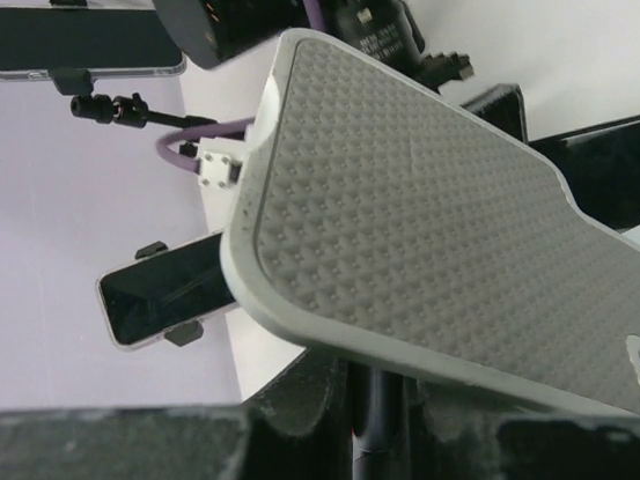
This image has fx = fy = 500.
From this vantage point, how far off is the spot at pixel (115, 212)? roughly 79.0 cm
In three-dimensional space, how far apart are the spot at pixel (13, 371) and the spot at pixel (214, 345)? roughly 25.3 cm
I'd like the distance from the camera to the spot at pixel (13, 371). roughly 63.4 cm
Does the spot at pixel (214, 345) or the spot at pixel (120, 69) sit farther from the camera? the spot at pixel (214, 345)
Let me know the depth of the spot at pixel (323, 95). roughly 8.3 cm
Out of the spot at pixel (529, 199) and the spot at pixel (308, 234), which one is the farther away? the spot at pixel (529, 199)
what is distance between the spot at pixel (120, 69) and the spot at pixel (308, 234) roughly 43.6 cm
